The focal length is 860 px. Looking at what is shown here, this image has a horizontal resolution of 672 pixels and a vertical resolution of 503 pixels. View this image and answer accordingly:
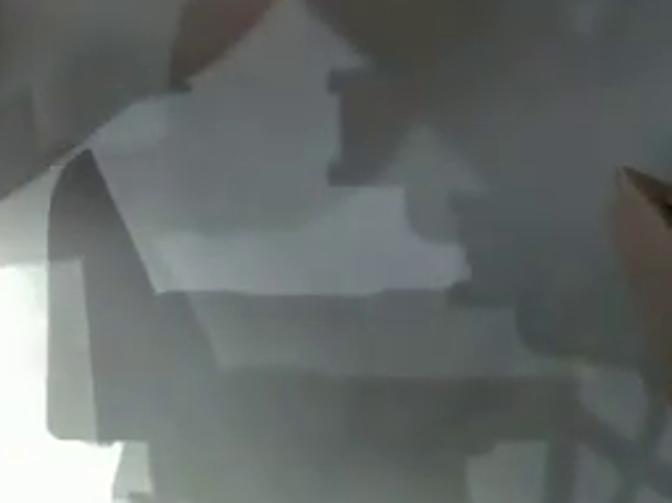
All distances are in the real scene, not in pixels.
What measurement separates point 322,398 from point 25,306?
66mm

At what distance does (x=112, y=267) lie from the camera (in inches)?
7.13

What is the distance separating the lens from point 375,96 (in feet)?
0.64

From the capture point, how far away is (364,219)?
0.631 ft

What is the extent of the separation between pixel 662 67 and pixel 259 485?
132 mm

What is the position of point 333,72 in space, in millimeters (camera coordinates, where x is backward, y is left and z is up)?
(-194, 1, 40)

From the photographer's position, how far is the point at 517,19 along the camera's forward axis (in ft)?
0.67

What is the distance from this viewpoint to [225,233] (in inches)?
7.33

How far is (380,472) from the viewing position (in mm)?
188

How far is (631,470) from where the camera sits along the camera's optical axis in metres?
0.20

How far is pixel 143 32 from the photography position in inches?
7.36

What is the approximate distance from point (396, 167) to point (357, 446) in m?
0.06

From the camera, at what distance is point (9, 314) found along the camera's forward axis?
17.7 centimetres

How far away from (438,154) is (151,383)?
0.265ft

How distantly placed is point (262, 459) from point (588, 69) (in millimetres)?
115

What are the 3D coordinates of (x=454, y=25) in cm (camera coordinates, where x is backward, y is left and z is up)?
(-20.0, -2.6, 5.2)

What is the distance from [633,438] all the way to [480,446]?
3.4cm

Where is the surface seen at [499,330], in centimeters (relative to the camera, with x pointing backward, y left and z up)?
(-19.6, -3.5, -1.7)
